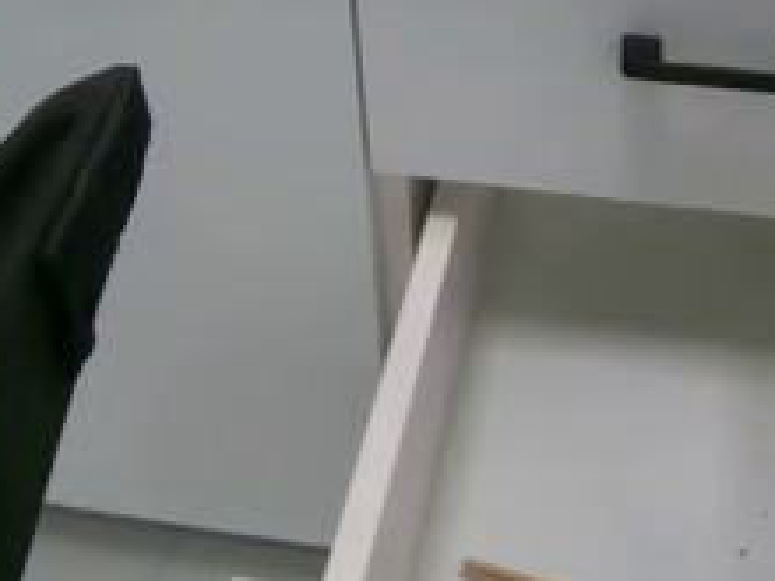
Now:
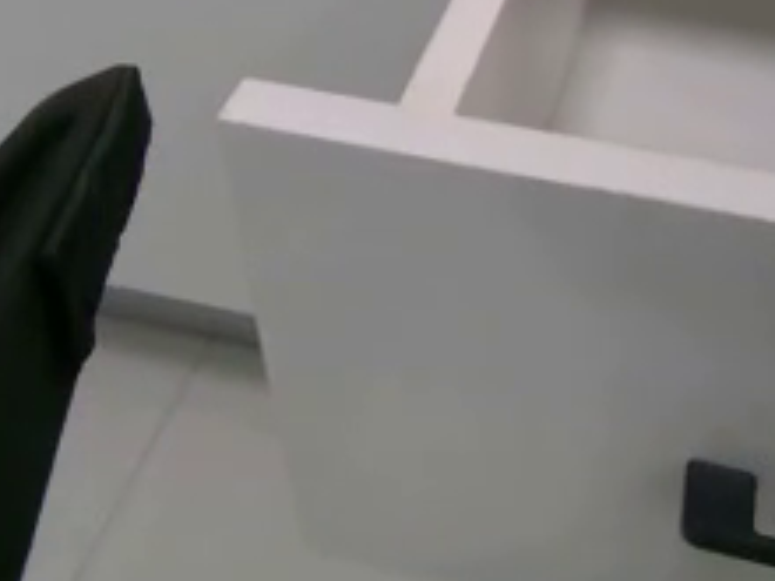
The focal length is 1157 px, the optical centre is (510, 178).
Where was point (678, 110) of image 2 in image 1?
[542, 409]
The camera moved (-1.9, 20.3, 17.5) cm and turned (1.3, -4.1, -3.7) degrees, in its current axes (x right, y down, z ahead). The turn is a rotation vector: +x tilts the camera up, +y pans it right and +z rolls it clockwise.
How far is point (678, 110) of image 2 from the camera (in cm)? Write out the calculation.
In image 1: (542, 409)
Lens distortion: small
Without the rotation = (542, 409) rotated by (-1.3, 4.1, 3.7) degrees = (609, 442)
Shift in y = 442 − 110 = 332 px
Pixels from centre = 442 − 178 = 264 px
Depth = (focal length × move down − pixels from centre × move ahead) / shift = (1157 × 20.3 − 264 × 17.5) / 332 = (23487.1 − 4620) / 332 = 18867.1 / 332 = 56.8 cm
